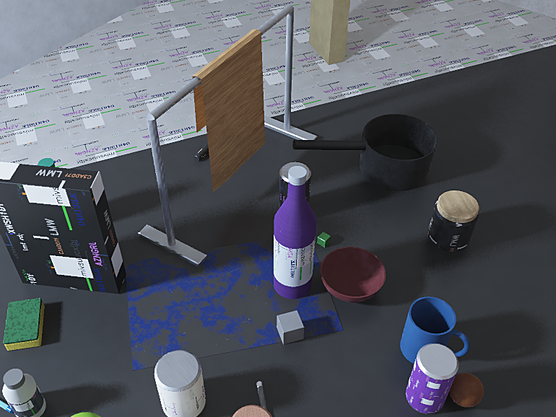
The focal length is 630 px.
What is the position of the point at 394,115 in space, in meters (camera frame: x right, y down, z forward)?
(0.278, -0.221, 1.495)

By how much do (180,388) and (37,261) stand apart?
414mm

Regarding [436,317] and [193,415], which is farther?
[436,317]

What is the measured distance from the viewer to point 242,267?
128.2 cm

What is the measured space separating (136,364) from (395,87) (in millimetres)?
1042

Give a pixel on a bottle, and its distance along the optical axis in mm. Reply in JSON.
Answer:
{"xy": [294, 239], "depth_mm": 1103}

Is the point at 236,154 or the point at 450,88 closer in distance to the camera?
the point at 236,154

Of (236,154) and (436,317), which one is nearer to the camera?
(436,317)

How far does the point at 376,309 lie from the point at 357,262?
105 millimetres

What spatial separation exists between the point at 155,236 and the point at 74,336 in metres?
0.267

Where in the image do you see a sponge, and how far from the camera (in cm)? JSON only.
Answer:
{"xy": [24, 324], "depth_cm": 114.8}

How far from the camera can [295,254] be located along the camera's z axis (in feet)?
3.708

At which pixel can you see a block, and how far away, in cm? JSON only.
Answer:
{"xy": [323, 239], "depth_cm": 131.1}

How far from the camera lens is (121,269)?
1232mm

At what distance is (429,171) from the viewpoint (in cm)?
146.2

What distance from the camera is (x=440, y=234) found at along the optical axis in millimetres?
1291

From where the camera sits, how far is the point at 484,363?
113.2 centimetres

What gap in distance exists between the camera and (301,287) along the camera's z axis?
47.47 inches

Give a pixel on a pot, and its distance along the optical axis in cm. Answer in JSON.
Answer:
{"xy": [391, 143], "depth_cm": 155.4}

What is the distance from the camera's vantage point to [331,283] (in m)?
1.243

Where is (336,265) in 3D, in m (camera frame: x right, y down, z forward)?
(0.119, 0.116, 1.264)
